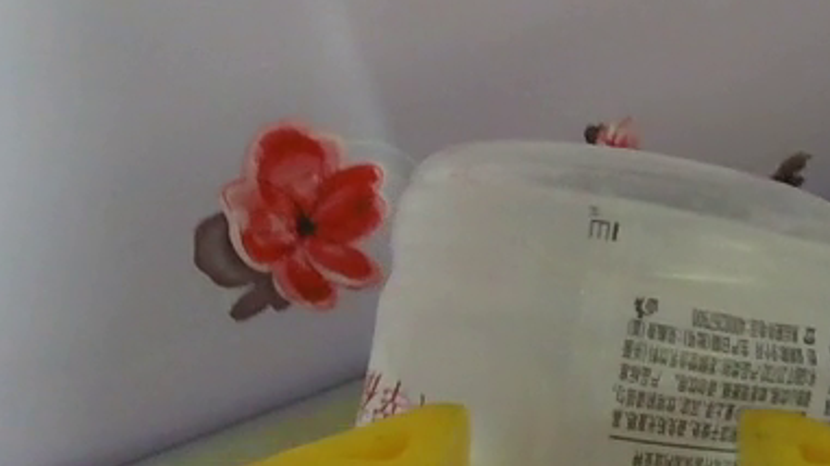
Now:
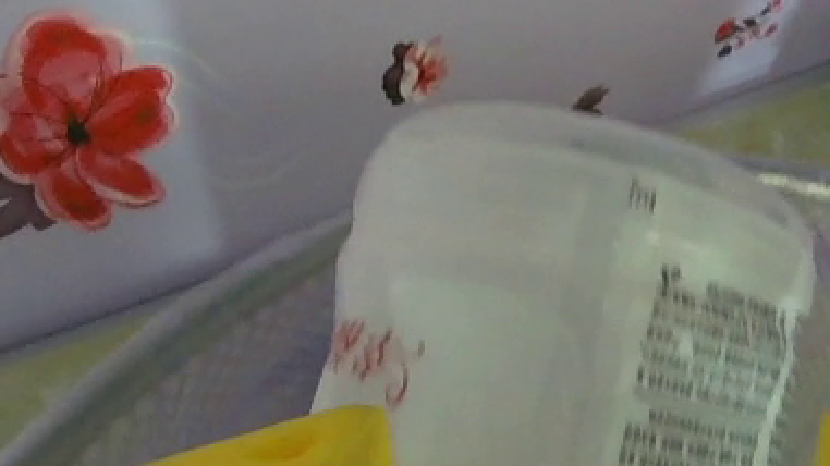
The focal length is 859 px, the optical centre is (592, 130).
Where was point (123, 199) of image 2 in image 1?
[345, 281]
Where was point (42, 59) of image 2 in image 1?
[273, 163]
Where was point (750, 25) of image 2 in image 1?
out of view
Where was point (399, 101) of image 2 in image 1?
hidden
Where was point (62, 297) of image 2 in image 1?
[299, 369]
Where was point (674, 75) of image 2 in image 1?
out of view
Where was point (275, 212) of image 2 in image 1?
hidden
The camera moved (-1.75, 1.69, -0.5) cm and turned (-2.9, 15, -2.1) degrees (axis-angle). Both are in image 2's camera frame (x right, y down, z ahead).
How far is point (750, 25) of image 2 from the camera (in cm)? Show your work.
In image 1: out of view, so can't triangulate
Depth by eye ≈ 61.0 cm
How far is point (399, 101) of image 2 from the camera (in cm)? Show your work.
In image 1: hidden, so can't triangulate
Depth by eye ≈ 45.3 cm
